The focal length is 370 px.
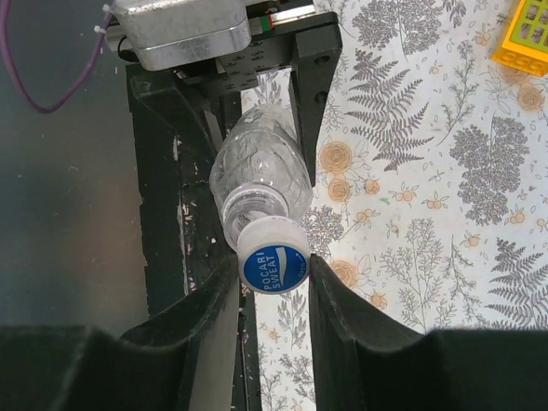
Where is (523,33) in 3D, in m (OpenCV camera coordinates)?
(0.278, -0.192, 0.404)

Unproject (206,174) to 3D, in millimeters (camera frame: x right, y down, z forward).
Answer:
(-88, -40, 477)

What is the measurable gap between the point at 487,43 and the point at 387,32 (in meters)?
0.119

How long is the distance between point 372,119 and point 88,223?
394 millimetres

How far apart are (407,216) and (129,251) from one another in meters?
0.357

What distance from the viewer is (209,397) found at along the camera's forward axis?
6.8 centimetres

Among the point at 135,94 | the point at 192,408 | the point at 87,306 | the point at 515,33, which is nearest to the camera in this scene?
the point at 192,408

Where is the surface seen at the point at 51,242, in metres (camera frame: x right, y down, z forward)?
(-0.303, 0.050, 0.497)

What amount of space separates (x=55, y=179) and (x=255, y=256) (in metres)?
0.465

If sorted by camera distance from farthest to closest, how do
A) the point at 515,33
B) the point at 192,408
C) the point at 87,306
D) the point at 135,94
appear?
the point at 87,306, the point at 515,33, the point at 135,94, the point at 192,408

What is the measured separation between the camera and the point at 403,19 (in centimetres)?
45.1

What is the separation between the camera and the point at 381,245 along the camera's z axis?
1.449 ft

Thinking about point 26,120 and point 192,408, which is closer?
point 192,408

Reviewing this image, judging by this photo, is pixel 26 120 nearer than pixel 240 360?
No

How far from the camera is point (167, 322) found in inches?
3.15

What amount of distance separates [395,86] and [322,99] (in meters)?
0.277

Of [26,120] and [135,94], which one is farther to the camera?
[26,120]

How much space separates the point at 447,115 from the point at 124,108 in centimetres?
41.4

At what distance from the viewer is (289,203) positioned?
191 millimetres

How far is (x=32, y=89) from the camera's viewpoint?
51.0 centimetres

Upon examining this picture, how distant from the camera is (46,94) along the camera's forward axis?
19.96 inches

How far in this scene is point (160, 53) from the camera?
0.128 metres

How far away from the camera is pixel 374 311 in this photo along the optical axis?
8.8 cm
